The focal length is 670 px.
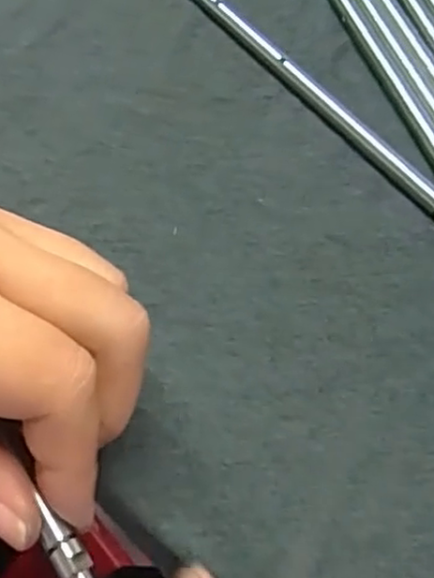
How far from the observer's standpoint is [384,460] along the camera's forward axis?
19.7 centimetres

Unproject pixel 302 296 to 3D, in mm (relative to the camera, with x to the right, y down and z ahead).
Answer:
(27, 2, 217)

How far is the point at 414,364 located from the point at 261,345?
0.047 metres

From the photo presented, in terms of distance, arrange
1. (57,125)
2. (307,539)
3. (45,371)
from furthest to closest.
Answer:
(57,125)
(307,539)
(45,371)

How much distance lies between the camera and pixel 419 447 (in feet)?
0.652

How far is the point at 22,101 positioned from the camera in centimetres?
24.2

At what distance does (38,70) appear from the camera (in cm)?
25.0

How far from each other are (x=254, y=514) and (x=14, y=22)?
207 millimetres

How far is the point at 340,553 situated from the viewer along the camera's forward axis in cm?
18.4

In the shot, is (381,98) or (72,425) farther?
(381,98)

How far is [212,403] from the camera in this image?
0.654 ft

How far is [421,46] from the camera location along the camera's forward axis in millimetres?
261

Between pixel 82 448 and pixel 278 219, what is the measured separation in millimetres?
113

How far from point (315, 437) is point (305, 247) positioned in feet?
0.205

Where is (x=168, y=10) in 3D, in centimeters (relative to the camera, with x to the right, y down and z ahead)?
(-2.1, -11.7, 27.0)

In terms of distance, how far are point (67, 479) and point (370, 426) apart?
0.092 meters

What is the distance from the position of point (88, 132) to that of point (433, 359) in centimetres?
14.1

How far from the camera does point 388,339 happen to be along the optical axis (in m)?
0.213

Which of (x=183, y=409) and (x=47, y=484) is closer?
(x=47, y=484)

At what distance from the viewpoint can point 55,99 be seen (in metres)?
0.244

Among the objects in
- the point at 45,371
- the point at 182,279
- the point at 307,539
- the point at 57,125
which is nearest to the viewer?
the point at 45,371

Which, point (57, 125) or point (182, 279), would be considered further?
point (57, 125)

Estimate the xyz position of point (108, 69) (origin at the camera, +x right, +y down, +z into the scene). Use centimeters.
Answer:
(-4.3, -8.6, 25.2)
